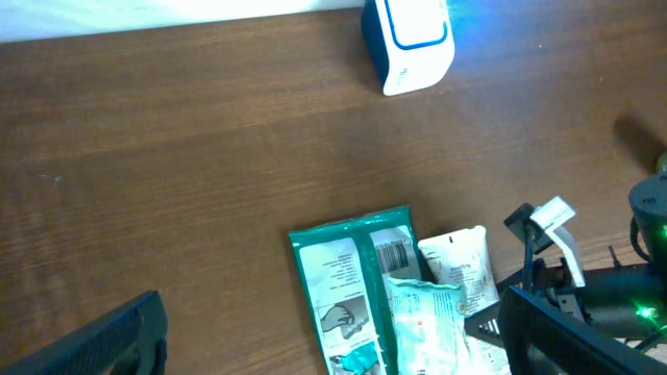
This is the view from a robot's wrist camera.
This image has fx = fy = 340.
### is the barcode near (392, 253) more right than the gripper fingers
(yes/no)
yes

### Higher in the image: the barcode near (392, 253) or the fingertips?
In the image, the barcode near (392, 253) appears higher than the fingertips.

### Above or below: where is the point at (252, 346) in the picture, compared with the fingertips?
In the picture, the point at (252, 346) is below the fingertips.

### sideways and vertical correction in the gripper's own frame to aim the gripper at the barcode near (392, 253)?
Go 0.064 meters to the right and 0.158 meters down.

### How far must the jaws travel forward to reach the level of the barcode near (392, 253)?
About 0.235 meters along the axis.

